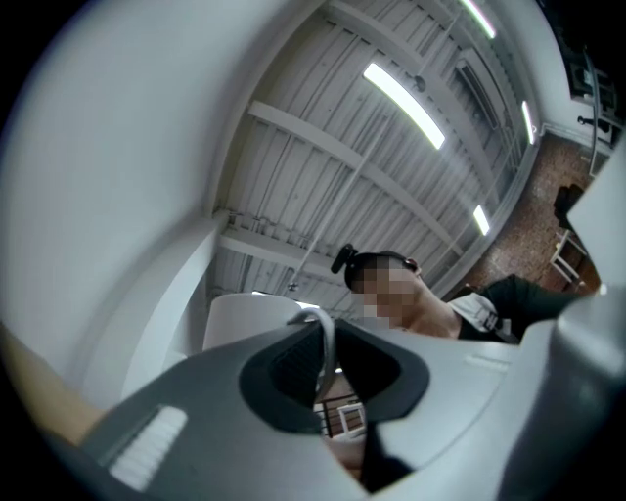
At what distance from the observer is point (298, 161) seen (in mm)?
1566

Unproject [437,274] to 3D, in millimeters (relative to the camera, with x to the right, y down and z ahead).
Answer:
(3046, 664, 3275)

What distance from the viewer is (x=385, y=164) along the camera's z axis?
1719 mm

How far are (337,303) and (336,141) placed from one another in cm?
311.6

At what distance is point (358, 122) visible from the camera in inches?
54.50

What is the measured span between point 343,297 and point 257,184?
2.78m

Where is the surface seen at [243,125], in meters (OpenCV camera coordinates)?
(-0.761, -1.196, 1.074)

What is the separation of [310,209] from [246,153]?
1.05m

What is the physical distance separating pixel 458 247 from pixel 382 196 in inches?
103.86

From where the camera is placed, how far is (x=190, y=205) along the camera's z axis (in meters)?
1.05

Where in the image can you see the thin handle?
(330, 344)

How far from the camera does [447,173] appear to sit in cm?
186.9

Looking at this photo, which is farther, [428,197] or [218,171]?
[428,197]

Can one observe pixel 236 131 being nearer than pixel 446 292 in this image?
Yes

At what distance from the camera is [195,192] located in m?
1.04

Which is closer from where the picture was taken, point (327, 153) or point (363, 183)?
point (327, 153)

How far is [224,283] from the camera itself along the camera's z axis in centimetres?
241.6

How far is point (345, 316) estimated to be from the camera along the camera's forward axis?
372.1 cm
